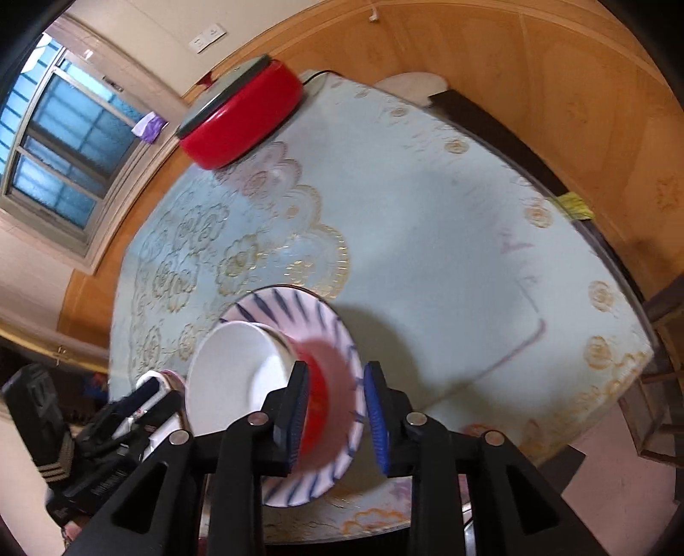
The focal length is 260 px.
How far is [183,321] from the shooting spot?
375mm

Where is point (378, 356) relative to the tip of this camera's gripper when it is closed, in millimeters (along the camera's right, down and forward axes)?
(34, 11, 84)

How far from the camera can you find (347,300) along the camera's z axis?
246 mm

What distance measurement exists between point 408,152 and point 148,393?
385 mm

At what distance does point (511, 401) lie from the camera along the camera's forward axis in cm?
15.0

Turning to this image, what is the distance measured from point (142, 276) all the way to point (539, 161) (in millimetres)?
1119

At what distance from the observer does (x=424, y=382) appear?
188 millimetres

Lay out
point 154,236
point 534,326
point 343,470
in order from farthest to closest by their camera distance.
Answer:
point 154,236 > point 534,326 > point 343,470

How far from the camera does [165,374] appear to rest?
0.279 m

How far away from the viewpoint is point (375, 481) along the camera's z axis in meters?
0.174

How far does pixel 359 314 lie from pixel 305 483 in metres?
0.148

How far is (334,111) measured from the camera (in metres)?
0.384

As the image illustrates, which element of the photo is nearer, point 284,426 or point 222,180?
point 284,426

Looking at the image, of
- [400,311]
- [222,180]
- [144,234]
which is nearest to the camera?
[400,311]

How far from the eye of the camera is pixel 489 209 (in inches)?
8.02

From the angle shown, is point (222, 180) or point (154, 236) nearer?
point (222, 180)

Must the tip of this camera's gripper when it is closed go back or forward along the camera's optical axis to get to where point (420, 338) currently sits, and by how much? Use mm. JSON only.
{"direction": "forward", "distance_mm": 72}

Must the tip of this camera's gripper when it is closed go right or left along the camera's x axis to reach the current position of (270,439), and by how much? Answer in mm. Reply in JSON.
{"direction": "left", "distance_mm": 21}

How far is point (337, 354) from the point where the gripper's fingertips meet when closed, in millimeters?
61

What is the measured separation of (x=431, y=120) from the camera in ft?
0.892

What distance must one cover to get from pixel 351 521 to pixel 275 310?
204 millimetres

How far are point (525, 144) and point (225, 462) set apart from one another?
88.4 centimetres

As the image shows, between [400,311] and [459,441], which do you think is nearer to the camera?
[459,441]

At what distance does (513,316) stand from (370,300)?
0.409ft

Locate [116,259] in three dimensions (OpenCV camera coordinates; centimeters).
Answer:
(-156.2, -27.8, 136.5)

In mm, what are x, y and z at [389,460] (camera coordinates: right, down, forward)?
(15, 47, 65)

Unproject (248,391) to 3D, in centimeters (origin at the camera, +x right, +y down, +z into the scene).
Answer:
(-7.7, 8.1, 21.3)
